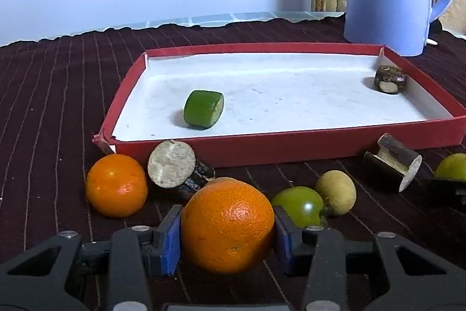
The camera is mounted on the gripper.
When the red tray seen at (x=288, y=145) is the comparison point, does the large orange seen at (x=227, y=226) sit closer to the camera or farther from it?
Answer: closer
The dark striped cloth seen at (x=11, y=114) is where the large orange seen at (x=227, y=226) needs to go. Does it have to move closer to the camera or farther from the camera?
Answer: farther
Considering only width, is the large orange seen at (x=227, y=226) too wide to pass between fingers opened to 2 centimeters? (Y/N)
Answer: Y
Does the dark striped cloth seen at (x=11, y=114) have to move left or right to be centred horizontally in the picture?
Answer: right
